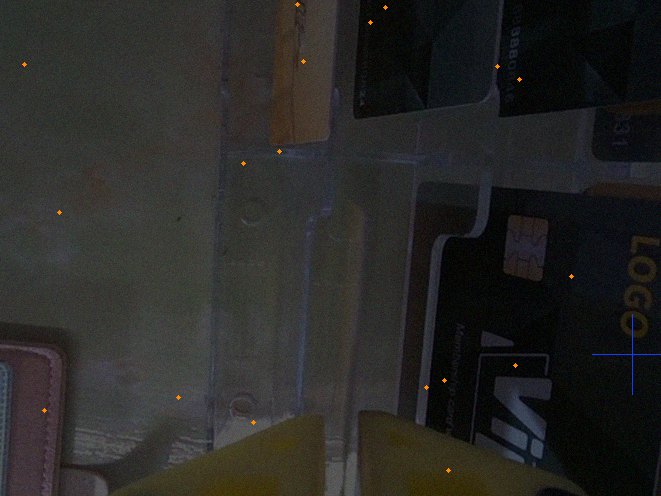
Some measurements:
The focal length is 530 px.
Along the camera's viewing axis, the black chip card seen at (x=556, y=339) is 8.9cm out.
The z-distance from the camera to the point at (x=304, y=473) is 7.0cm.
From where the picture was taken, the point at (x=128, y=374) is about 16.5cm away.
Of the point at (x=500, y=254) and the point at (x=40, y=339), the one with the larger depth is the point at (x=40, y=339).
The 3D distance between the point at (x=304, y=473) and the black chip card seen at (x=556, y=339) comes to 4.8cm.
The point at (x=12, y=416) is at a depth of 16.5cm.
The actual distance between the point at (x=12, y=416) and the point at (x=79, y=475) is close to 2.8cm.
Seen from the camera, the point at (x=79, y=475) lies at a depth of 16.9cm.
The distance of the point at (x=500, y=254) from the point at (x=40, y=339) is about 14.0cm.
